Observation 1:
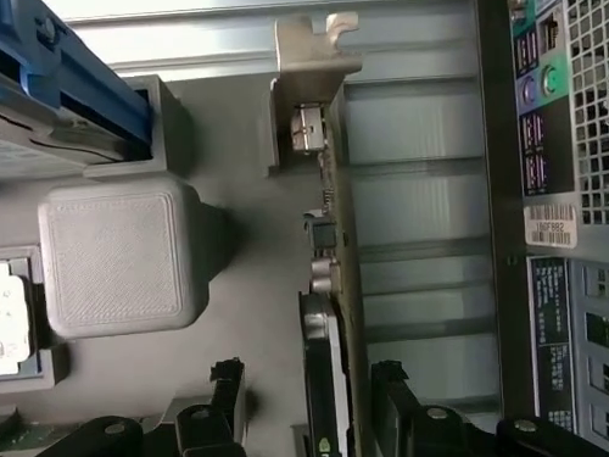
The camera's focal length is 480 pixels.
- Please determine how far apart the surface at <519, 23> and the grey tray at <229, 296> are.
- 7.0 inches
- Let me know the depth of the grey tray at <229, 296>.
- 9.0 inches
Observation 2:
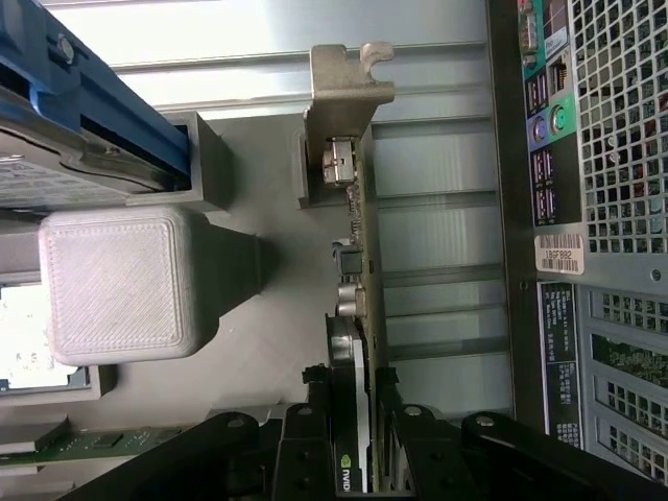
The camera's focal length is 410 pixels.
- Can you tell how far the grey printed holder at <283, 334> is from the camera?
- 8.4 inches
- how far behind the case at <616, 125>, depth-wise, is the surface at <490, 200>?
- 3.0 inches
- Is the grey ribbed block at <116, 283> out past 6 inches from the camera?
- No
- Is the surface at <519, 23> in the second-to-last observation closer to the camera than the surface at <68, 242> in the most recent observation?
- No
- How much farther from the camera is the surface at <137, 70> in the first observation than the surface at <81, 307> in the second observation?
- 6.1 inches
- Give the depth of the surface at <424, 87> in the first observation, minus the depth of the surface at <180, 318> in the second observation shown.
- 6.4 inches
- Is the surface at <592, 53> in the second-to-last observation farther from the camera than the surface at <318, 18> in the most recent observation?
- No
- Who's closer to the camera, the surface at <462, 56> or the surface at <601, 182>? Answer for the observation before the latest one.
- The surface at <601, 182>
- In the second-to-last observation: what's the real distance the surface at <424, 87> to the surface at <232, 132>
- 3.8 inches
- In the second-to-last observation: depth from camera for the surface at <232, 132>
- 8.9 inches
